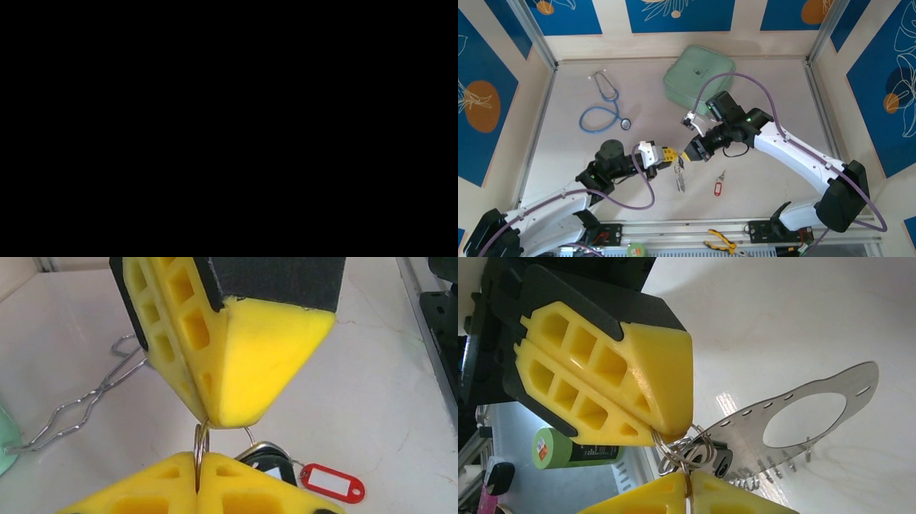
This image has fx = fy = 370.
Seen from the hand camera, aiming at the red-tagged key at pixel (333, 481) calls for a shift down.
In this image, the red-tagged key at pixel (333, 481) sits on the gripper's right.
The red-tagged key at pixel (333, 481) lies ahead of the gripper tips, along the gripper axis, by 14 cm.
